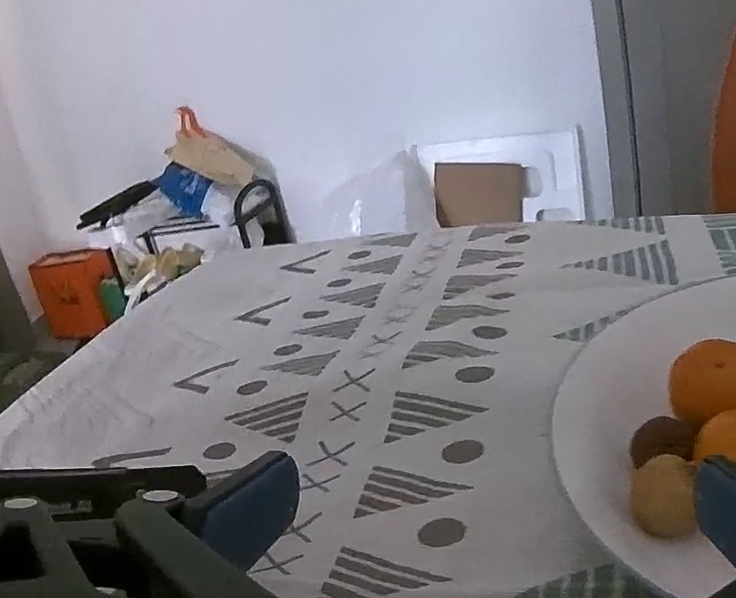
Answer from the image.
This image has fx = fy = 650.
lens-to-point at (434, 266) distance	0.5 meters
distance camera to the point at (600, 36)	1.4 meters
depth at the point at (414, 245)	0.5 meters
the point at (289, 210) depth estimate	2.0 meters
the point at (622, 15)/the point at (664, 347) farther from lens	the point at (622, 15)
the point at (613, 152) depth from viewpoint	1.6 meters
the point at (664, 347)–the point at (600, 36) distance	1.4 meters
